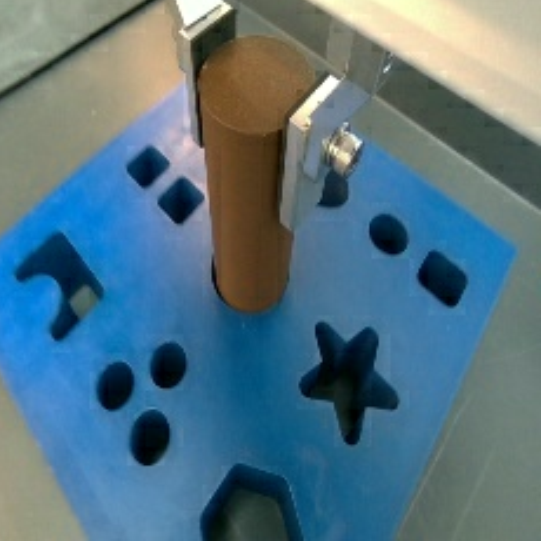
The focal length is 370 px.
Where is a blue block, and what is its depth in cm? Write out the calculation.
Position in the image: (210, 401)
Edges: (0, 240), (439, 429)
Size in pixels = √((439 - 0)² + (429 - 240)²) = 478 px
Physical size ≈ 24.5 cm
Distance = focal length · physical size / size in pixels = 370 · 24.5 / 478 = 19.0 cm
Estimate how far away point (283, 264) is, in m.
0.164
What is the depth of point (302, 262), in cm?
20.6
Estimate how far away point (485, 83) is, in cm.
6.6
